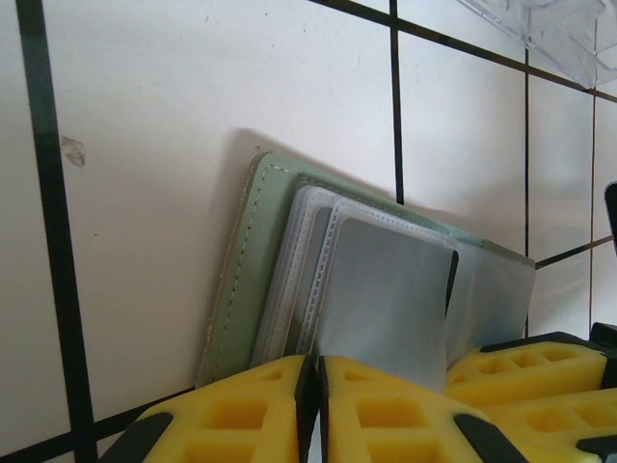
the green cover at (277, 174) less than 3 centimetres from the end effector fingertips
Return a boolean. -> False
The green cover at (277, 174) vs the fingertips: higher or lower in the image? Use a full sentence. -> The green cover at (277, 174) is higher in the image.
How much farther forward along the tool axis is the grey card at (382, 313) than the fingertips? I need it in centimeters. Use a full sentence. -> The gripper's remaining advance to be level with the grey card at (382, 313) is 1.8 centimetres.
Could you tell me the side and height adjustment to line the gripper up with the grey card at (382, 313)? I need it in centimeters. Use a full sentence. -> In the plane perpendicular to the gripper's axis, the tool must move to align with the grey card at (382, 313) by 2.0 centimetres to the right and 0.4 centimetres up.
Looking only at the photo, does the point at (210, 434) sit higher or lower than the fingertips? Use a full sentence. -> The point at (210, 434) is lower in the photo.
